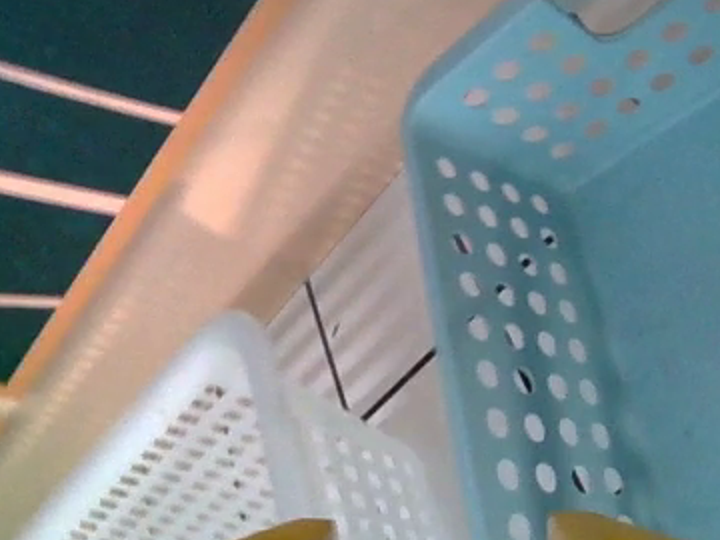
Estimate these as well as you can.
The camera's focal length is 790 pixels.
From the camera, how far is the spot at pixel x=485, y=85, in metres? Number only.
0.251
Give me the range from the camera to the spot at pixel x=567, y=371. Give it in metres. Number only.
0.252
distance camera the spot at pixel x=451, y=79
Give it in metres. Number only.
0.250
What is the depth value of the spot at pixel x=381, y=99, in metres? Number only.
0.360
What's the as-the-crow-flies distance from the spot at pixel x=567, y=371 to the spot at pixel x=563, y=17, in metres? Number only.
0.111
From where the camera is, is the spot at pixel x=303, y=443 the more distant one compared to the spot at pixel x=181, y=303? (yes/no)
No
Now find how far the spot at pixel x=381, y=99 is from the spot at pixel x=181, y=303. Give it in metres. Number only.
0.157
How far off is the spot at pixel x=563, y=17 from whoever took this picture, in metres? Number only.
0.231
